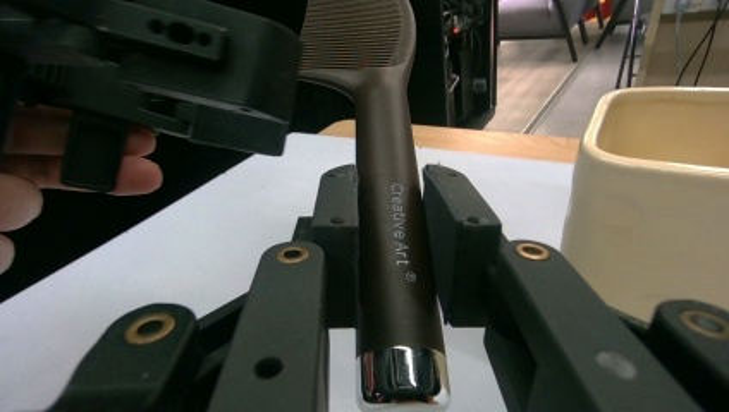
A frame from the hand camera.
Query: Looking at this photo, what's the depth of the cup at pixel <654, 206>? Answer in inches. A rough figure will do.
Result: 5 inches
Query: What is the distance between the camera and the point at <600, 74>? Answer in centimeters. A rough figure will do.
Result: 257 centimeters
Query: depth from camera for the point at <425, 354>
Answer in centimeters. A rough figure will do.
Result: 8 centimeters
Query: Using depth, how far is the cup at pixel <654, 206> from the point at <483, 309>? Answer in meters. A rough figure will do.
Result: 0.09 meters
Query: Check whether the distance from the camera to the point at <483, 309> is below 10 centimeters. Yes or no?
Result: yes
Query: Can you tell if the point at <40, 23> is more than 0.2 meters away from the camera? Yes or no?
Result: no
